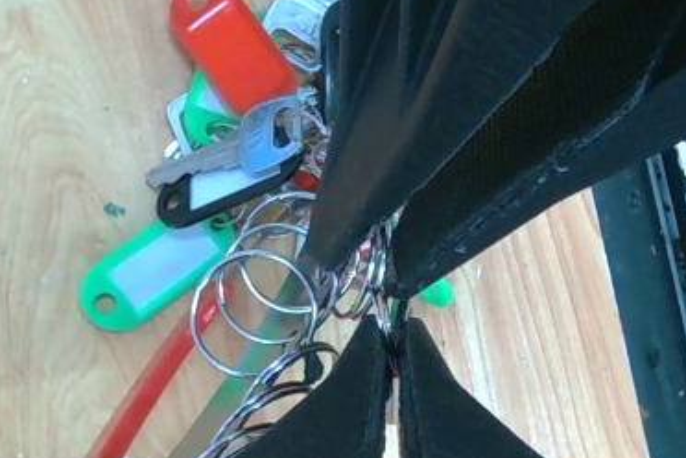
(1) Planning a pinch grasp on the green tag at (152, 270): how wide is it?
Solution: 22 millimetres.
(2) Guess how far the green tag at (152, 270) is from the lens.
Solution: 232 millimetres.
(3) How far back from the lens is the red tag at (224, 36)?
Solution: 242 millimetres.
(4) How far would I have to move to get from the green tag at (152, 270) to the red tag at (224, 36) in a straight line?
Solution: 74 millimetres.
